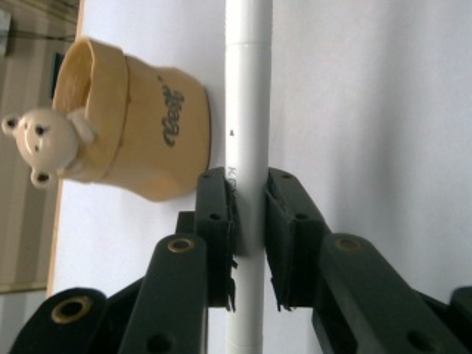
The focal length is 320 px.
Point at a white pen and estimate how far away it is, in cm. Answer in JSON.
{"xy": [247, 111], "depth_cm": 8.4}
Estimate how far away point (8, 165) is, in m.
1.304
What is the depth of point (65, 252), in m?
0.377
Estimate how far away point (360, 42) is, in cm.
13.5
